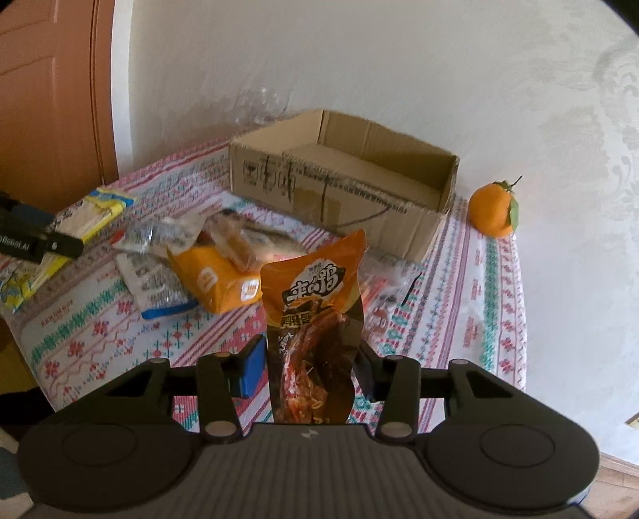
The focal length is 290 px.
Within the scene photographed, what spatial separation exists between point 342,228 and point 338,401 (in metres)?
0.219

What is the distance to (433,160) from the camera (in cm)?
43.8

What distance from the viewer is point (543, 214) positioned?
39.8 cm

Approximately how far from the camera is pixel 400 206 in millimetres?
263

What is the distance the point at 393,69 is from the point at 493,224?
30.3 centimetres

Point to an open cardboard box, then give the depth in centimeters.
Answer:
(343, 180), 27.5 centimeters

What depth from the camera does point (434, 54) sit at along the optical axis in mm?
352

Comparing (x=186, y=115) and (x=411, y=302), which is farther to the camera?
(x=186, y=115)

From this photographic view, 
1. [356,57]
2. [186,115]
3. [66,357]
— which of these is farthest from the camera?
[186,115]

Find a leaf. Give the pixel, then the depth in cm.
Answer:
[514, 213], 35.7 cm

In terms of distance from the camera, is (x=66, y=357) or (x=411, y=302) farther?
(x=411, y=302)

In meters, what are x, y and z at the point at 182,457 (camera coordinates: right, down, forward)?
(-0.024, 0.035, 0.045)

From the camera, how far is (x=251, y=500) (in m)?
0.037

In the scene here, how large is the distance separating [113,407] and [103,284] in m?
0.221

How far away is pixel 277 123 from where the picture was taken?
0.378 metres

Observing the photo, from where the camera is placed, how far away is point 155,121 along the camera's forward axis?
735 mm

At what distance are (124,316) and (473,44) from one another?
579 millimetres

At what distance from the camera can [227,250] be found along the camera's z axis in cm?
21.5

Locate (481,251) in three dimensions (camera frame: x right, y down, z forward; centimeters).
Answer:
(23.9, -3.1, 36.3)
